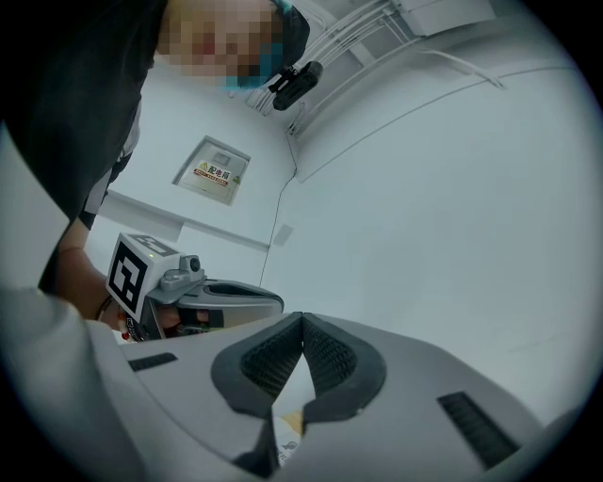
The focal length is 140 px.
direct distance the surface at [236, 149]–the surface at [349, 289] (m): 1.41
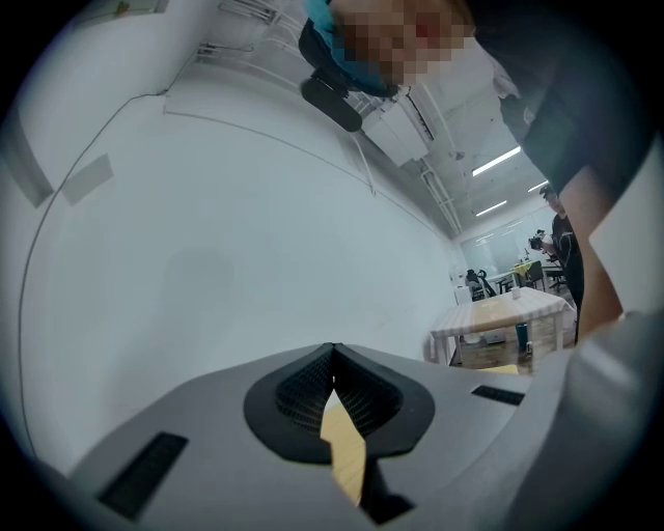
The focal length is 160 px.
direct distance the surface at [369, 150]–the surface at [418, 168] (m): 1.07
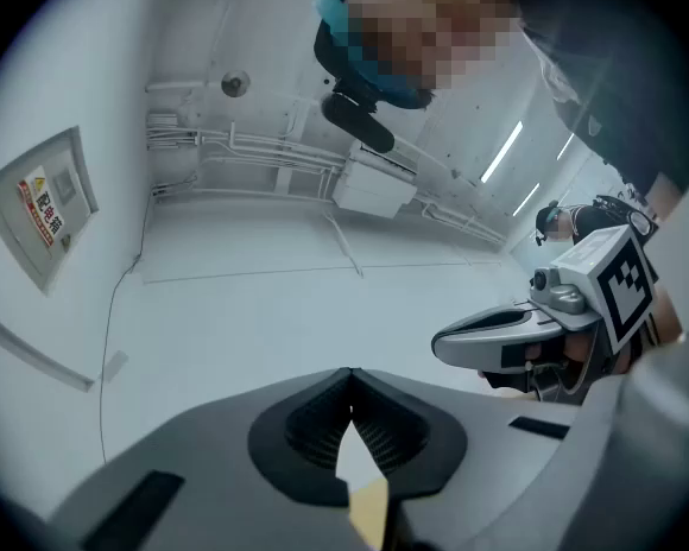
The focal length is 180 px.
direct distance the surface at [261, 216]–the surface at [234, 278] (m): 0.81
